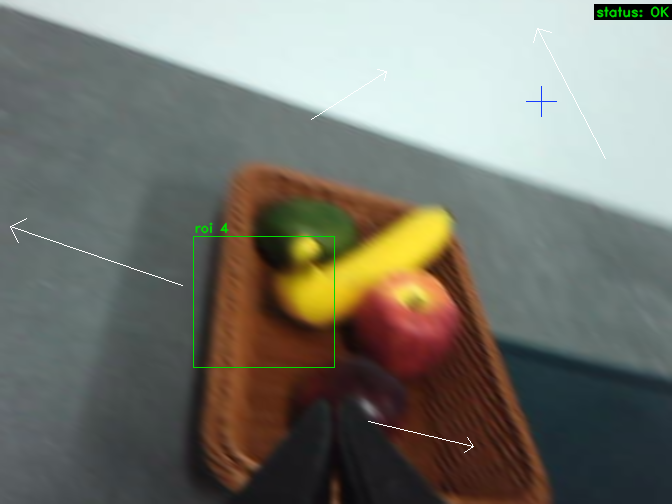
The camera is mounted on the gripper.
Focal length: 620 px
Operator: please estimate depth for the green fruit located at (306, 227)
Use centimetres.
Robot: 46.4
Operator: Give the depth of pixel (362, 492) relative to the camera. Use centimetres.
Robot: 8.7
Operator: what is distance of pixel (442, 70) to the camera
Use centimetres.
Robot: 74.9
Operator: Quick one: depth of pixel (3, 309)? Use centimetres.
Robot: 37.9
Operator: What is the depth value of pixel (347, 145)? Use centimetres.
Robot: 72.9
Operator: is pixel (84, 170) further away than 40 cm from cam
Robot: yep
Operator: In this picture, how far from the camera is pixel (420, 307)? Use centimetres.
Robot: 40.9
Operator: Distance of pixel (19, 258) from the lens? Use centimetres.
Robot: 41.4
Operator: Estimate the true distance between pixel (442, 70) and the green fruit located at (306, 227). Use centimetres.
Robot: 37.7
